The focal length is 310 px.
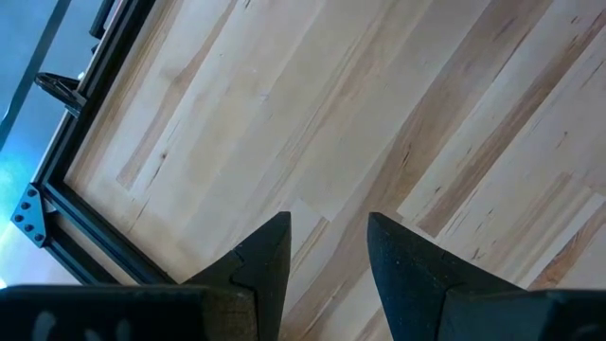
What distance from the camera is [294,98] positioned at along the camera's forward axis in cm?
32.3

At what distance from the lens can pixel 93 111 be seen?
380mm

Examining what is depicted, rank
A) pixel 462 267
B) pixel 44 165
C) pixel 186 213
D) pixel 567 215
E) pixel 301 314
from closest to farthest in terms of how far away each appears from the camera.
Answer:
pixel 462 267 < pixel 567 215 < pixel 301 314 < pixel 186 213 < pixel 44 165

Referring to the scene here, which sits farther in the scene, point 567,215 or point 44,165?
point 44,165

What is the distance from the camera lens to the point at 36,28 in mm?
1500

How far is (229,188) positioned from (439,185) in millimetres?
219

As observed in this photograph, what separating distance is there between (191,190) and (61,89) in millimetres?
203

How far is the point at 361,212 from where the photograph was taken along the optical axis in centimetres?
31.0

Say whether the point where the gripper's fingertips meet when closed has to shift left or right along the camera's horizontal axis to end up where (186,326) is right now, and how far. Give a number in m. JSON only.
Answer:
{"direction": "left", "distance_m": 0.024}

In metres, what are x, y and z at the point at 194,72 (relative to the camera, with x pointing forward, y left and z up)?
(0.351, 0.127, 0.116)

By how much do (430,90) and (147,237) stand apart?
1.179 feet

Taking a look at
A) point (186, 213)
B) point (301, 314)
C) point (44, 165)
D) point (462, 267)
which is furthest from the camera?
point (44, 165)

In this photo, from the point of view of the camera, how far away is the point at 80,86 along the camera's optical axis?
1.209ft

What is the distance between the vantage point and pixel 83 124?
38.1 cm

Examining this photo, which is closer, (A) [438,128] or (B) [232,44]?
(A) [438,128]

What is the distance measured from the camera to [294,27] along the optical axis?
1.053 feet

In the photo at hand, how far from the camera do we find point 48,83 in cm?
36.6

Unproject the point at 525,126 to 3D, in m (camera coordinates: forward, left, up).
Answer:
(0.272, -0.198, 0.042)

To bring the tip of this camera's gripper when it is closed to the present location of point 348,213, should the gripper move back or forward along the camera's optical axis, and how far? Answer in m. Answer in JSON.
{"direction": "forward", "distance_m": 0.203}

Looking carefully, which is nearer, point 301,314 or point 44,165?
point 301,314

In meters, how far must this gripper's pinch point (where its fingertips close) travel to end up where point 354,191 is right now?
0.205

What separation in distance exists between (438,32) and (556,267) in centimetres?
23.8

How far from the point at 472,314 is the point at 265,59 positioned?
12.67 inches

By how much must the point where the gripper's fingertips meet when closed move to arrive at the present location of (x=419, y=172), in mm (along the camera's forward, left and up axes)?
(186, -101, 19)

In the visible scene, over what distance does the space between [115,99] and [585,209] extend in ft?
1.664

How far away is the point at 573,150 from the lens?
264mm

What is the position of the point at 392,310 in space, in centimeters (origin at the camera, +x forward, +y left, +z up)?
(8.5, -2.4, -3.8)
